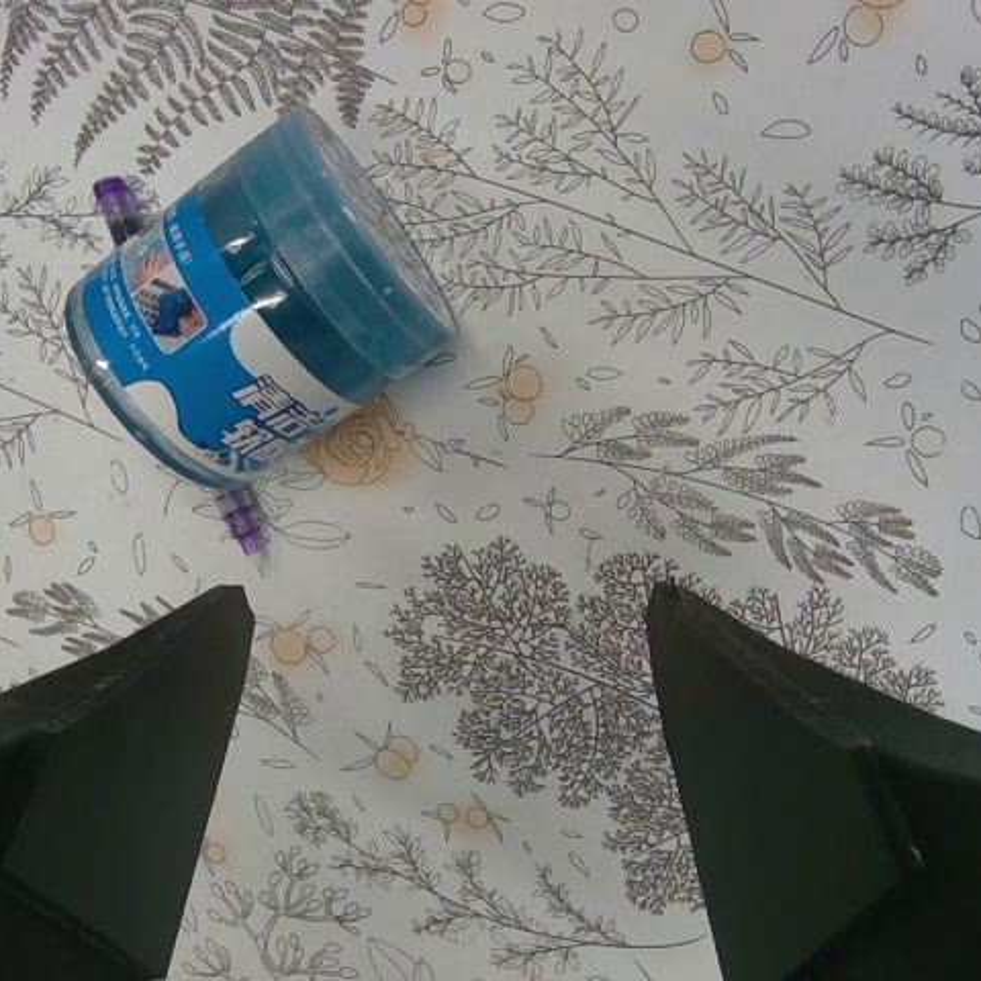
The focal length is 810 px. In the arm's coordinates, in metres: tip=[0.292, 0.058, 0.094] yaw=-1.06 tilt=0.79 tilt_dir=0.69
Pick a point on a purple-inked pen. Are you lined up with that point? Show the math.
Purple-inked pen: pixel (238, 505)
Spot straight below the gripper: (500, 537)
Gap right in the image ≈ -0.077 m
Gap up in the image ≈ 0.009 m
Image right, in the arm's axes = (cos(yaw), sin(yaw)) = (cos(-1.06), sin(-1.06)) = (0.489, -0.872)
Image up, in the arm's axes = (-sin(yaw), cos(yaw)) = (0.872, 0.489)
Move = gap right × image right + gap up × image up = -0.077 × (0.489, -0.872) + 0.009 × (0.872, 0.489) = (-0.030, 0.072) m
Goal = tip + move = (0.292, 0.058) + (-0.030, 0.072) = (0.262, 0.130) m
Distance to move = √((-0.030)² + 0.072²) = 0.078 m
Lined up (within 0.02 m)? 0.078 ≥ 0.02, so no
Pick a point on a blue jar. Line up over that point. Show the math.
Blue jar: pixel (274, 297)
Spot straight below the gripper: (500, 537)
Gap right in the image ≈ -0.040 m
Gap up in the image ≈ 0.059 m
Image right, in the arm's axes = (cos(yaw), sin(yaw)) = (cos(-1.06), sin(-1.06)) = (0.489, -0.872)
Image up, in the arm's axes = (-sin(yaw), cos(yaw)) = (0.872, 0.489)
Move = gap right × image right + gap up × image up = -0.040 × (0.489, -0.872) + 0.059 × (0.872, 0.489) = (0.032, 0.064) m
Goal = tip + move = (0.292, 0.058) + (0.032, 0.064) = (0.324, 0.122) m
Distance to move = √(0.032² + 0.064²) = 0.072 m
Lined up already (within 0.02 m)? 0.072 ≥ 0.02, so no
